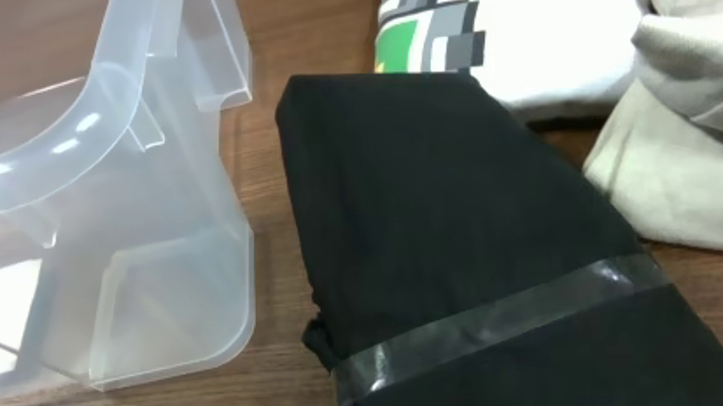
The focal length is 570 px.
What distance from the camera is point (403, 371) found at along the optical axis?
159mm

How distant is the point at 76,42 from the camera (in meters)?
0.385

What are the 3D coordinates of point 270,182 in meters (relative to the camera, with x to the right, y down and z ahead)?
(-0.048, -0.010, 0.300)

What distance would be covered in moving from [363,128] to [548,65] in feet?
0.357

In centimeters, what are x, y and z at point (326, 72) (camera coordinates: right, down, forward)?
(-2.1, -7.9, 35.0)

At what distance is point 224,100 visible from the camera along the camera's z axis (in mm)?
346

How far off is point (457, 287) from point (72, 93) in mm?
335

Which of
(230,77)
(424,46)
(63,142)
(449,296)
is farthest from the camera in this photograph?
(230,77)

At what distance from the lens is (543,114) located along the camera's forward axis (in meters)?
0.269

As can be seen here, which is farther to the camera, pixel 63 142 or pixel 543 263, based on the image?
pixel 543 263

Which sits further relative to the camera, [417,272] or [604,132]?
[604,132]

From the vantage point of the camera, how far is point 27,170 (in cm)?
14.1

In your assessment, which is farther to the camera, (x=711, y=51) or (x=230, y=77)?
(x=230, y=77)

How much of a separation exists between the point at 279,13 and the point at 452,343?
0.312 meters

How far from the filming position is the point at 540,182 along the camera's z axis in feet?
0.619

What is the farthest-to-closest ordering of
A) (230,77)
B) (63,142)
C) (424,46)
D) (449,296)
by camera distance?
(230,77), (424,46), (449,296), (63,142)

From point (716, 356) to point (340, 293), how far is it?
0.108 meters

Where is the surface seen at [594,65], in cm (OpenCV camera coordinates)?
(10.2, -6.0, 25.4)

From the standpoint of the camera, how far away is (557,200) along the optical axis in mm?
184

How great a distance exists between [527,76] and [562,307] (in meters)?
0.131

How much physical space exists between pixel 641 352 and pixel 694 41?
0.323ft

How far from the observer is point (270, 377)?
228 millimetres

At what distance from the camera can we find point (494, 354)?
0.521ft
